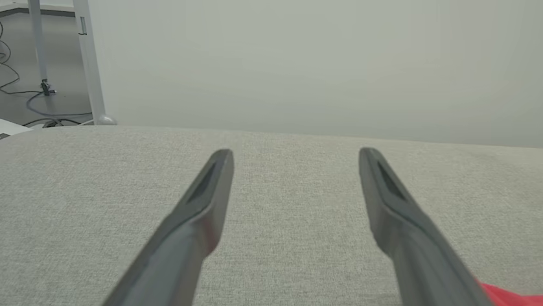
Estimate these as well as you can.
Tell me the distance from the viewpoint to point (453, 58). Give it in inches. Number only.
22.9

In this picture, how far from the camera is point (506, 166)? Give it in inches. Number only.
16.7

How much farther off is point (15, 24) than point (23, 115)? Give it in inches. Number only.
37.2

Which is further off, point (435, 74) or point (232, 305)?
point (435, 74)

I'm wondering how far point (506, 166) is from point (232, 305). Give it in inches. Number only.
16.4

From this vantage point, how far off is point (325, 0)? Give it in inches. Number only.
21.1

